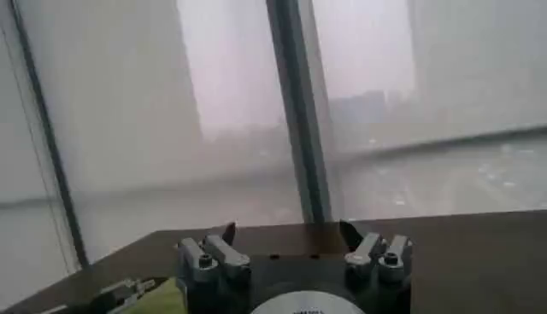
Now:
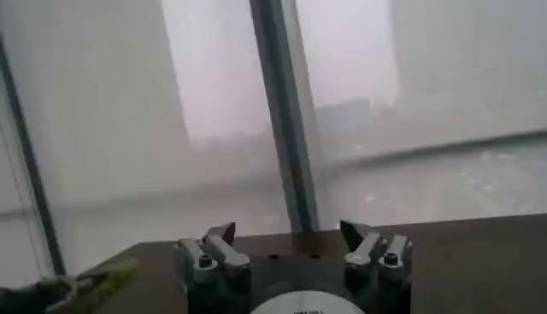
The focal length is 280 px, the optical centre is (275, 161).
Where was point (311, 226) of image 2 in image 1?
[323, 216]
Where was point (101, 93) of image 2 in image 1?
[119, 86]
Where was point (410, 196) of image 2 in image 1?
[424, 190]
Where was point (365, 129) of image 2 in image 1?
[379, 122]
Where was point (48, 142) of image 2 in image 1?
[70, 133]
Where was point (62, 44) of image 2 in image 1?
[82, 39]
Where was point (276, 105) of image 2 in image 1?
[290, 98]
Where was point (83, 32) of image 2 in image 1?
[102, 27]
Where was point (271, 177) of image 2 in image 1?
[284, 169]
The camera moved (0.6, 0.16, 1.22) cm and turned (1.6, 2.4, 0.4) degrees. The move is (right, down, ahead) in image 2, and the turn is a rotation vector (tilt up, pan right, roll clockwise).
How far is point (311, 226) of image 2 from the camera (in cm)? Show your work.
Match in image 1: (323, 216)
Lens distortion: small
With the camera's turn undone = (323, 216) rotated by (-1.6, -2.4, -0.4) degrees = (312, 223)
Disparity in y = 223 - 226 = -3 px, too small to triangulate
Depth ≈ 89.7 cm
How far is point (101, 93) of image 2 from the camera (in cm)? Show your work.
Match in image 1: (119, 86)
Lens distortion: small
With the camera's turn undone = (119, 86) rotated by (-1.6, -2.4, -0.4) degrees = (104, 94)
Disparity in x = 104 - 101 = 3 px, too small to triangulate
Depth ≈ 105.6 cm
